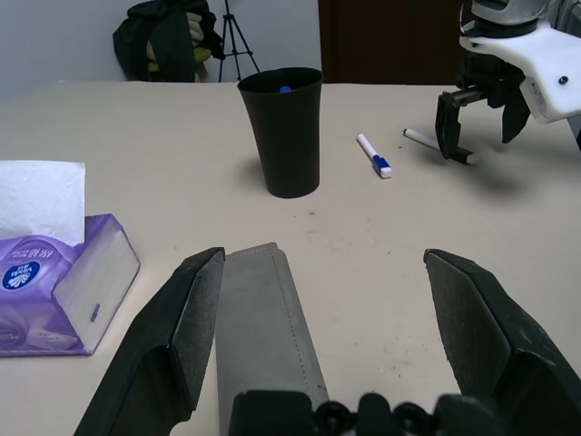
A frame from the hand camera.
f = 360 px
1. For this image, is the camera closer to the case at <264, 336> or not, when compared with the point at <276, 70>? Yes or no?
Yes.
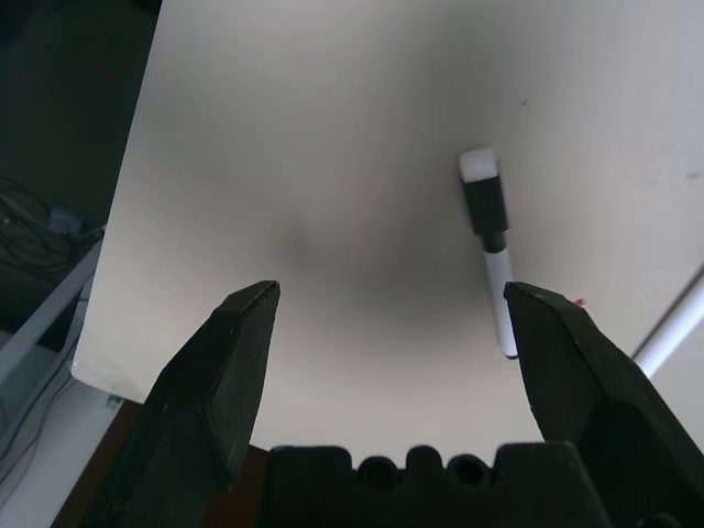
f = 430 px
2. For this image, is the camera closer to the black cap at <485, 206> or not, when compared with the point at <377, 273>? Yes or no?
Yes.
